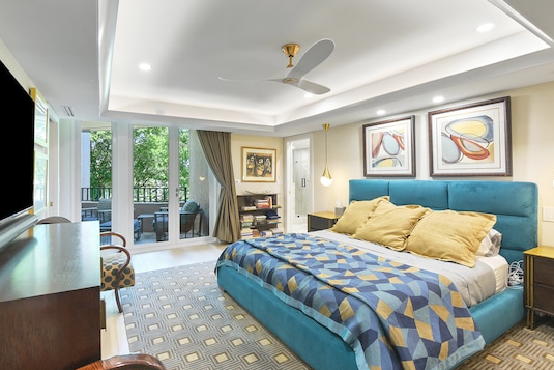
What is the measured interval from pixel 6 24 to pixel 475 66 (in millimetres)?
3570

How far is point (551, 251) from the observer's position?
2671 millimetres

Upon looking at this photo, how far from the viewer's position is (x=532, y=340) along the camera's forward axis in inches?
97.3

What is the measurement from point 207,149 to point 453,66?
3827 millimetres

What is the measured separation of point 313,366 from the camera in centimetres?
197

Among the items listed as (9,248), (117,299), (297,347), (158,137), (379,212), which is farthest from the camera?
(158,137)

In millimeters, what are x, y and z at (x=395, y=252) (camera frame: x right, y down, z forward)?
(1161, 667, 3024)

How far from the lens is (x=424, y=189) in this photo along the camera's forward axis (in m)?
3.68

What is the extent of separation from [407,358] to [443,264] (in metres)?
1.20

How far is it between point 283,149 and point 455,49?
3827 mm

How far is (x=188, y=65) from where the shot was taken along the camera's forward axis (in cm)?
308

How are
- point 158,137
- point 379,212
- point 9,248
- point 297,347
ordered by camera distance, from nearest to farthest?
point 9,248
point 297,347
point 379,212
point 158,137

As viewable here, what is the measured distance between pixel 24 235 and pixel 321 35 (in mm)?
2620

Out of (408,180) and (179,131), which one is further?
(179,131)

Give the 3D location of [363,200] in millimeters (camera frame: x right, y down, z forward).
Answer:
(1241, 222, 4366)

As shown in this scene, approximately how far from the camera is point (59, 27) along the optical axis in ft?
5.40

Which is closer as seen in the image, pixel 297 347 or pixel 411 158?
pixel 297 347

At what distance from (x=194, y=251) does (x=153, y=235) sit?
807 millimetres

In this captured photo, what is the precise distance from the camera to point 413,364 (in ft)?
5.43

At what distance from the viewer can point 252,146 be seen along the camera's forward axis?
19.5ft

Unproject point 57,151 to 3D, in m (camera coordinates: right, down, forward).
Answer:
(-3.02, -0.46, 3.90)

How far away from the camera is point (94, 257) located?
4.29 feet

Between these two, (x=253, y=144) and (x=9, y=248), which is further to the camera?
(x=253, y=144)
